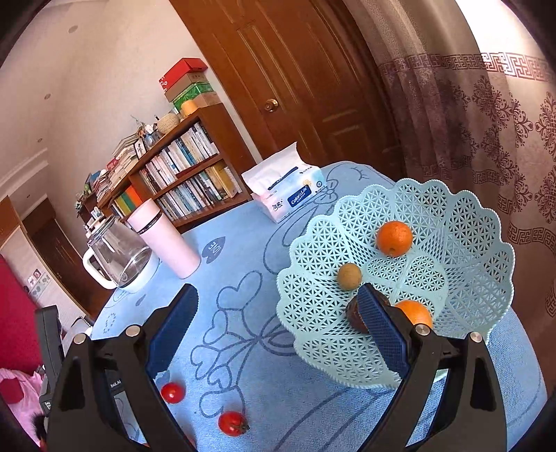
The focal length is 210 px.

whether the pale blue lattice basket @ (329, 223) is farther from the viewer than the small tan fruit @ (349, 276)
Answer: Yes
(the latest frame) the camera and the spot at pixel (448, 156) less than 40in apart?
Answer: Yes
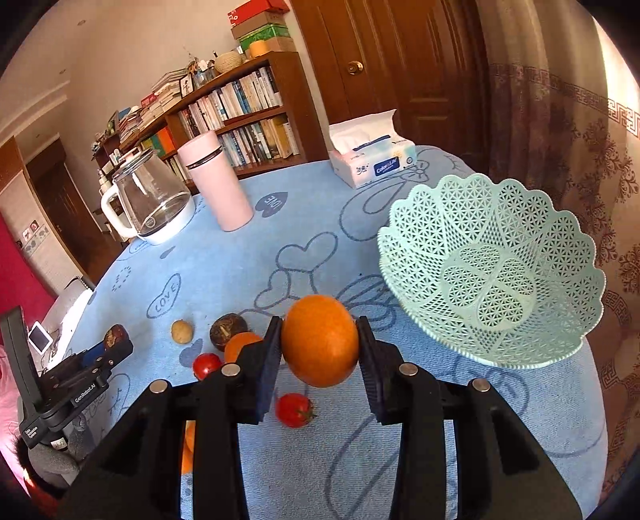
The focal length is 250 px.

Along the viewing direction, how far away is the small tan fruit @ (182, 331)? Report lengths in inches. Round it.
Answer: 9
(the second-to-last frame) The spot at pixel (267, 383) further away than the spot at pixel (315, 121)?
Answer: No
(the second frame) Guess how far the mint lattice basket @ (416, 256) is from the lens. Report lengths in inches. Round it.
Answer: 9
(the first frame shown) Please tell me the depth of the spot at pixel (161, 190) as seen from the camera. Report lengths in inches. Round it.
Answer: 50
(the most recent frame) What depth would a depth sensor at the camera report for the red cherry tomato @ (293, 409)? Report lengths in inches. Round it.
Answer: 6
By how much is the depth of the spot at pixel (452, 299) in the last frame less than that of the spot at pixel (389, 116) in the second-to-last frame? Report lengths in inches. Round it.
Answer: 27
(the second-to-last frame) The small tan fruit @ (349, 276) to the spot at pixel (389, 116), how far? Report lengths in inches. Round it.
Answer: 41
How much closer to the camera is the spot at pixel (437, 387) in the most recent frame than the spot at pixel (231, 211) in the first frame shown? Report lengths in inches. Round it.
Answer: 18
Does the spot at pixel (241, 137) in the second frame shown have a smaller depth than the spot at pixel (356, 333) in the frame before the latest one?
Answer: No
